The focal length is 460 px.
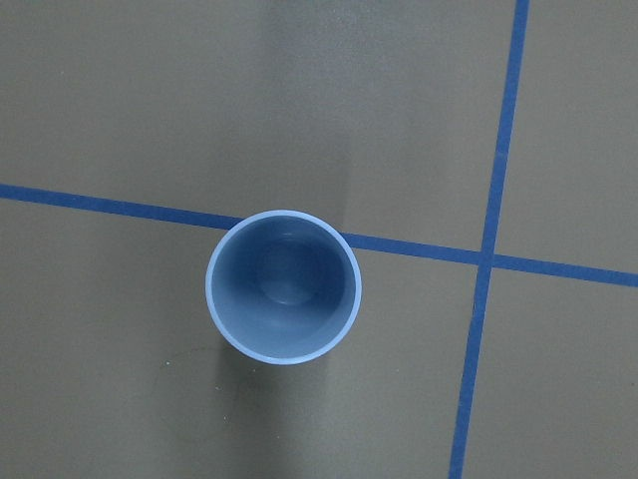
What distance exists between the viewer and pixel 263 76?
0.338 m

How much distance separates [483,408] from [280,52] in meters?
0.306

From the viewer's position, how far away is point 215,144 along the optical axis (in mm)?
337

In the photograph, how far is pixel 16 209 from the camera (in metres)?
0.332

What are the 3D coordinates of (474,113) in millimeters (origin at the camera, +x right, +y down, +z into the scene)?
(116, -93, 344)

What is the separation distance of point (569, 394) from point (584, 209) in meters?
0.141

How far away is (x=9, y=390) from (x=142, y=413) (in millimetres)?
97

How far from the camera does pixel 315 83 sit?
339 millimetres

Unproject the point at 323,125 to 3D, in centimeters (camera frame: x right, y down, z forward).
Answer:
(0.3, -8.3, 34.0)

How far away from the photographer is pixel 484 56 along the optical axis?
13.53 inches

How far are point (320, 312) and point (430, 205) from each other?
4.58 inches

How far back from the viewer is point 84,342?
0.334m

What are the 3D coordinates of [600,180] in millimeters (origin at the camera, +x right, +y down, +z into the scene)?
(213, -44, 347)

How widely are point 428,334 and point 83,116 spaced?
0.983 feet

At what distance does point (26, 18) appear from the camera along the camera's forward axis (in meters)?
0.331

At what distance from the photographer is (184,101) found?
33.6 centimetres

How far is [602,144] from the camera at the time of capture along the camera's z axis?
0.347 m

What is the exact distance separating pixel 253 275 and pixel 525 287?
0.668 feet
